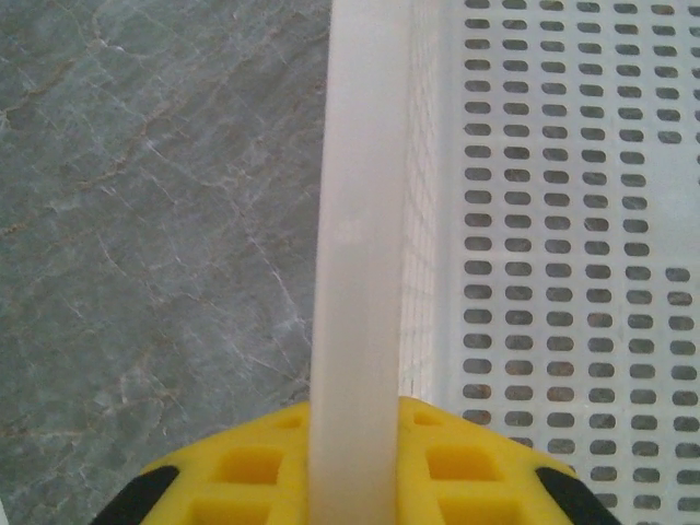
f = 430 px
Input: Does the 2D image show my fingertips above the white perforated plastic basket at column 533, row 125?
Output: No.
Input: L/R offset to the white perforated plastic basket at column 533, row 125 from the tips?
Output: 7.3 cm right.
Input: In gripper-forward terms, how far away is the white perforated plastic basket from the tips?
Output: 11.2 cm.
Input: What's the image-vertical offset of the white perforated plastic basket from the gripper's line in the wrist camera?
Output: 4.6 cm up.
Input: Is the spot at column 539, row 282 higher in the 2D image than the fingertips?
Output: Yes.
